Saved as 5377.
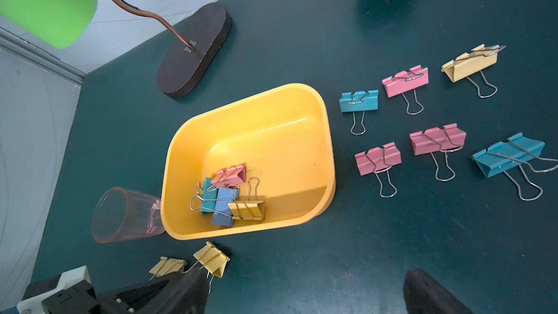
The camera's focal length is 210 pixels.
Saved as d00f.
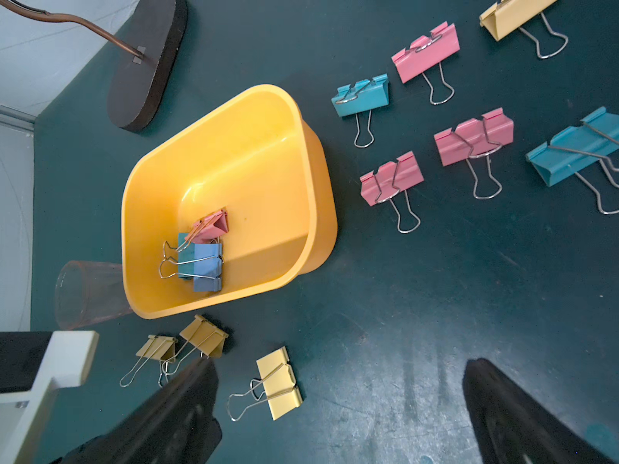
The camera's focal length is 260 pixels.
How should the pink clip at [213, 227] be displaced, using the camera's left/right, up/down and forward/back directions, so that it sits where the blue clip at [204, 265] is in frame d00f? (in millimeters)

left 9, down 41, back 1

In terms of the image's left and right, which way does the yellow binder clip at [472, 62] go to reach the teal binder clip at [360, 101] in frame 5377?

left

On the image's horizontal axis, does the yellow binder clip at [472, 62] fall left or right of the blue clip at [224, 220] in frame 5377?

right

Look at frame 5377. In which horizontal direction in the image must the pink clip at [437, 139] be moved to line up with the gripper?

left

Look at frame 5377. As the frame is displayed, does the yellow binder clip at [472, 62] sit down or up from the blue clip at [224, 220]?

up

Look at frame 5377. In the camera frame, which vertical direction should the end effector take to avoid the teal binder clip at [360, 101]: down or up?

down

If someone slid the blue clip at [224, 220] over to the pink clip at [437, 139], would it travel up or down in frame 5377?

up

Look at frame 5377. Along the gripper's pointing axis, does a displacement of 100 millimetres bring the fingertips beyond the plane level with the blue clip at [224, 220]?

No.

